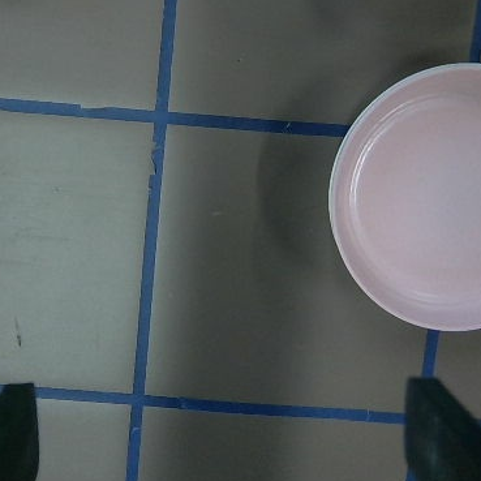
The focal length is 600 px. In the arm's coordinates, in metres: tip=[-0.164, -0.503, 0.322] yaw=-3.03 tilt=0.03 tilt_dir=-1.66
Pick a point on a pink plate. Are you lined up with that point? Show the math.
Pink plate: pixel (458, 181)
Where the gripper would land: (186, 211)
Gap right in the picture ~ 0.219 m
Gap up in the picture ~ 0.021 m
Picture right, in the arm's axes = (cos(yaw), sin(yaw)) = (cos(-3.03), sin(-3.03)) = (-0.994, -0.111)
Picture up, in the arm's axes = (-sin(yaw), cos(yaw)) = (0.111, -0.994)
Move = gap right * picture right + gap up * picture up = 0.219 * (-0.994, -0.111) + 0.021 * (0.111, -0.994) = (-0.215, -0.045) m
New position = tip + move = (-0.164, -0.503) + (-0.215, -0.045) = (-0.379, -0.548) m
Length of the move = sqrt((-0.215)**2 + (-0.045)**2) = 0.220 m
Lined up (within 0.02 m)? 0.220 >= 0.02, so no
